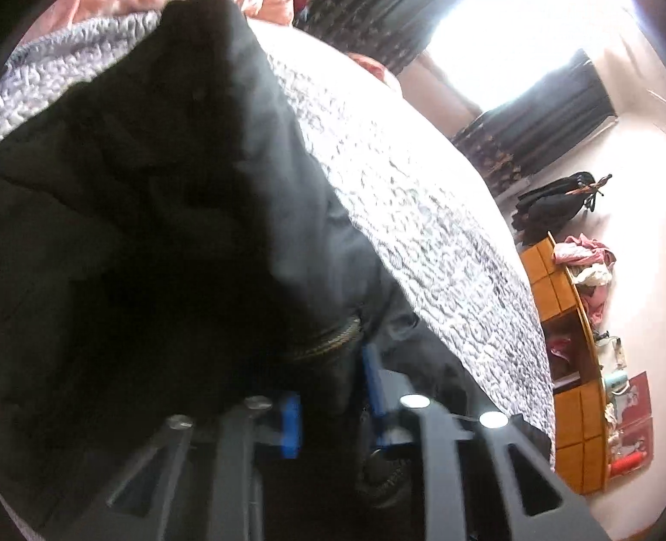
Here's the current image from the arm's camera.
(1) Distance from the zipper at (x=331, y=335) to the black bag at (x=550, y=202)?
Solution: My estimate is 273 centimetres.
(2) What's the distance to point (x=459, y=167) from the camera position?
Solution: About 88 centimetres.
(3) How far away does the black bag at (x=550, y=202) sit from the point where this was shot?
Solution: Roughly 179 centimetres from the viewpoint.
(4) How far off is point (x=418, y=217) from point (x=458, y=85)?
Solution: Estimated: 292 centimetres.
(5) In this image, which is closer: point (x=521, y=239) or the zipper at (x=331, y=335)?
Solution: The nearer one is the zipper at (x=331, y=335).
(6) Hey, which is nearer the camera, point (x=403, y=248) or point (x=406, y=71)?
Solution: It looks like point (x=403, y=248) is nearer.
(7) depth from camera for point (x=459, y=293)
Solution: Depth: 32 centimetres.
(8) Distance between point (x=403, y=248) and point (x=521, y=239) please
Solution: It's about 262 centimetres.
